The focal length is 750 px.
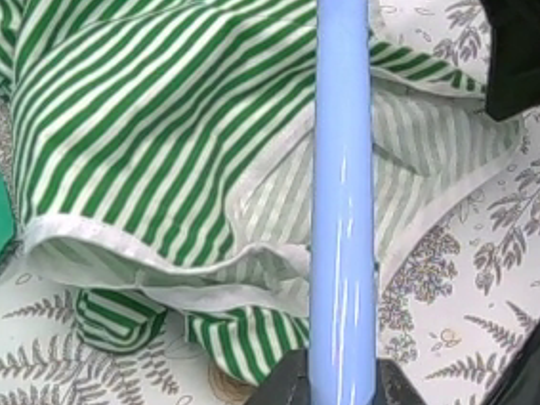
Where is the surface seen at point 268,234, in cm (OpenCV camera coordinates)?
(0.0, 1.8, 41.2)

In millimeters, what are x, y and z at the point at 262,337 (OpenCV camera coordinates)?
(-3, 67, 370)

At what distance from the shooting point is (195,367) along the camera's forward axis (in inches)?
15.83

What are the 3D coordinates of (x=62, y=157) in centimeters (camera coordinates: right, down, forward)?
(-9.3, -1.9, 35.4)

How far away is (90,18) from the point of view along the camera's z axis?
432 mm

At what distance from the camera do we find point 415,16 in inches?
19.74

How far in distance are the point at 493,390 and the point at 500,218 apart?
10.6 cm

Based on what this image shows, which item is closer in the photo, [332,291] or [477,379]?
[332,291]

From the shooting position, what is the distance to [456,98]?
434 mm

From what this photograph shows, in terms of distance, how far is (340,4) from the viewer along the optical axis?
16.7 centimetres

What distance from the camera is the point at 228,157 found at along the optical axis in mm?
424

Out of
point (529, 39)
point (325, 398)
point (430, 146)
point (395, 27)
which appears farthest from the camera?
point (395, 27)

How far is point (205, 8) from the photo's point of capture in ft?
1.377

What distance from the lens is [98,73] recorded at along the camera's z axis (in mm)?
387

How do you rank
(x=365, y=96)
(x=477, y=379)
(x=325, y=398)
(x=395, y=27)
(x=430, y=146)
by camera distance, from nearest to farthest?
(x=325, y=398) → (x=365, y=96) → (x=477, y=379) → (x=430, y=146) → (x=395, y=27)

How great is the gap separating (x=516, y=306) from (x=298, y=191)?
0.475ft

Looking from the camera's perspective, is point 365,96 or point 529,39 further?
point 529,39

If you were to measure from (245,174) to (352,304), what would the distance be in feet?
0.995

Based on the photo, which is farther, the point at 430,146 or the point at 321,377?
the point at 430,146

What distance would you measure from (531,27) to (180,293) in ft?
0.705

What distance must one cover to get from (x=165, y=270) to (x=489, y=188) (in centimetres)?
22.0

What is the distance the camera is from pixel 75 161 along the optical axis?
0.362 meters
